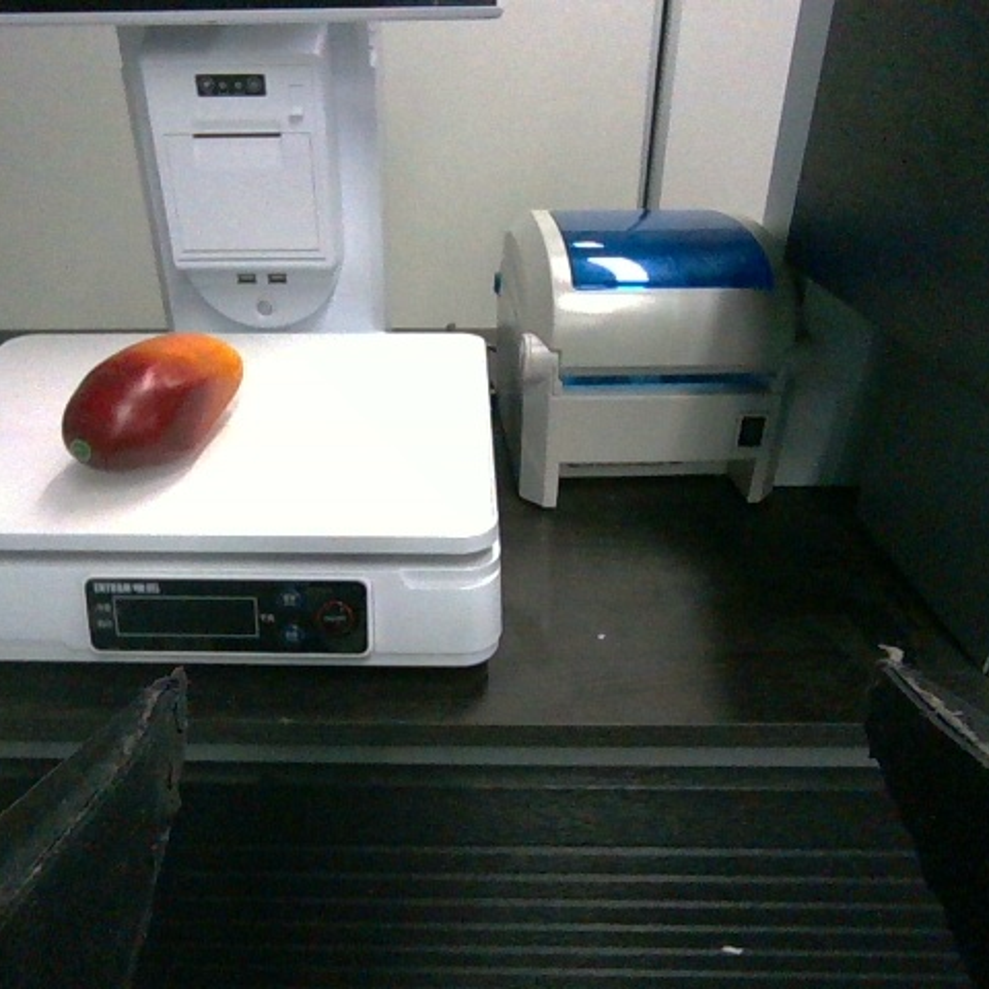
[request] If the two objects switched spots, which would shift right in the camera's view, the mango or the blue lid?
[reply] the mango
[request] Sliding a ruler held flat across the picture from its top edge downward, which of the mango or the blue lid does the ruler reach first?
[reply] the blue lid
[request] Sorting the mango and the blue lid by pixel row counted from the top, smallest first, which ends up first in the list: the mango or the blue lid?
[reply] the blue lid
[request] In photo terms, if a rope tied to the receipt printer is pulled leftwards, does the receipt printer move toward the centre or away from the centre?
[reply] toward the centre
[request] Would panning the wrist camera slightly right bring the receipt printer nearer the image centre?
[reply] yes
